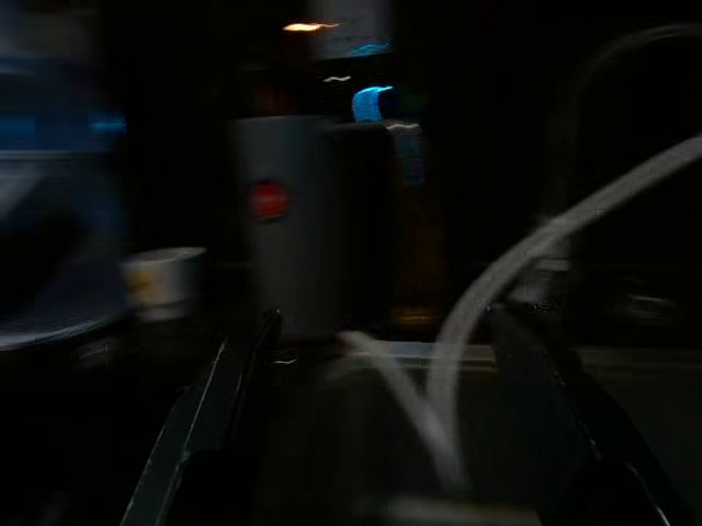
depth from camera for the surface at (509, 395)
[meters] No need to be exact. about 0.09 m
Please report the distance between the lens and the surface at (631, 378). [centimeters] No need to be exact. about 44 cm
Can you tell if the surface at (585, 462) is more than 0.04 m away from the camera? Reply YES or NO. YES
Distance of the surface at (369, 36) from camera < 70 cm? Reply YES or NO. YES
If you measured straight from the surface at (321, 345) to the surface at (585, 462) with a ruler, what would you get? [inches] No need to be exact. about 17 in
